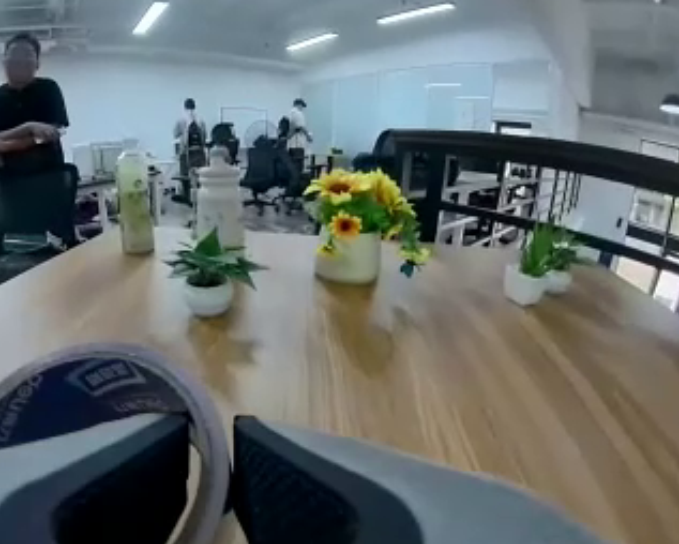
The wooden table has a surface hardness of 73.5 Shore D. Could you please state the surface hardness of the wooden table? The surface hardness of the wooden table is 73.5 Shore D.
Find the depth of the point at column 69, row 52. Maybe 3.14 meters.
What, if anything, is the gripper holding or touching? The gripper's jaws are positioned around the rim of a roll that resembles a roll of tape.
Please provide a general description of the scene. A wooden table in an office holds several potted plants and two bottle-like containers, with gripper jaws visible in the foreground. Behind the table are office chairs, a dark railing and several people. Strip lights are mounted on the ceiling.
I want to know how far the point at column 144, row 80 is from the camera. 4.06 meters or so.
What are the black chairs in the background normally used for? Sitting at a desk
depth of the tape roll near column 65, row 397 It's 0.09 meters away.
